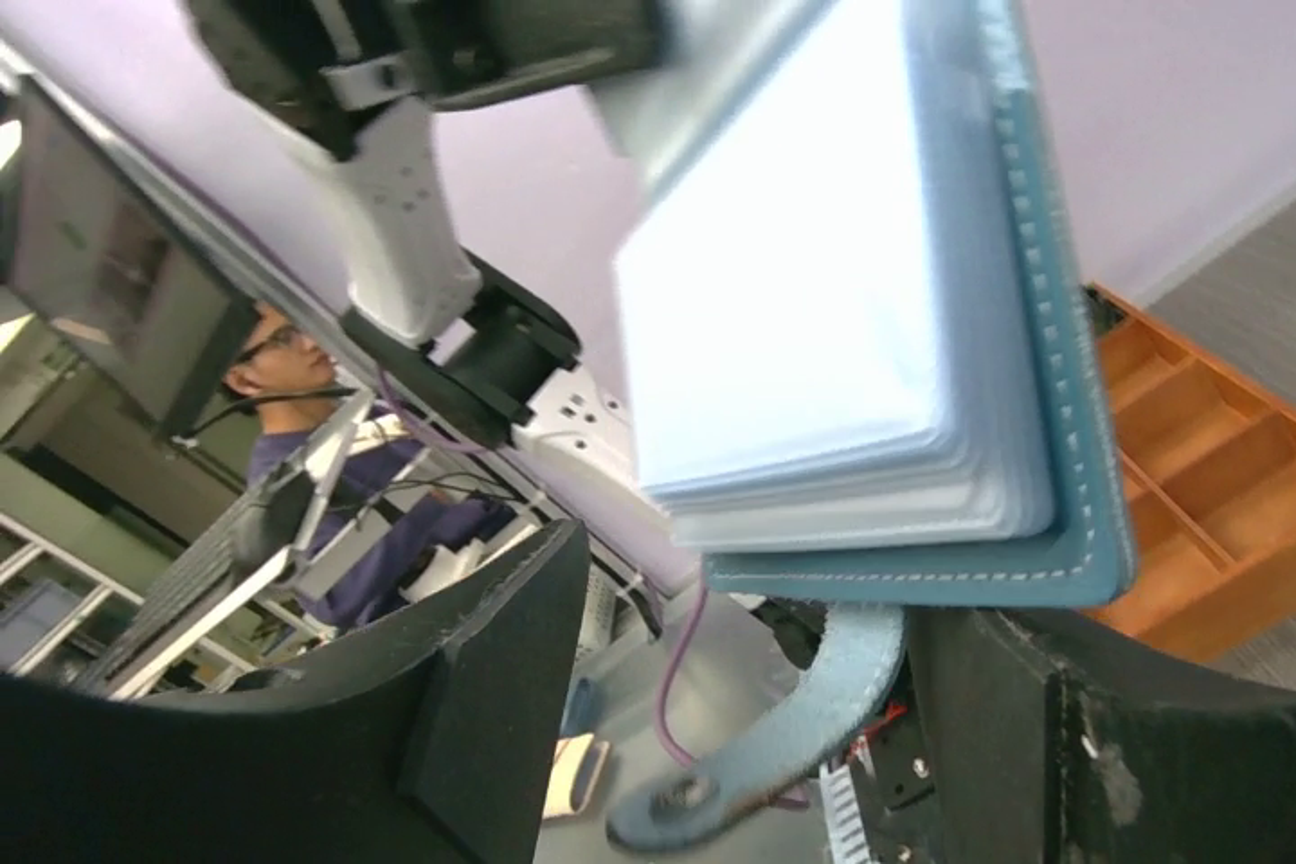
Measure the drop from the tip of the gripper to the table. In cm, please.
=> 34.7cm
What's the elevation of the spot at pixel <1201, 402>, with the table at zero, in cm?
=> 1.7cm
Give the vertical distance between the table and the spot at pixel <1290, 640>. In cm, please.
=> 0.0cm
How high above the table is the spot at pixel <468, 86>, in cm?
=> 44.1cm
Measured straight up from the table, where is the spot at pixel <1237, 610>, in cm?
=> 2.4cm
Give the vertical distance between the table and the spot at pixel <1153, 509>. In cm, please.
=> 3.4cm
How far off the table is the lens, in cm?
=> 41.6cm
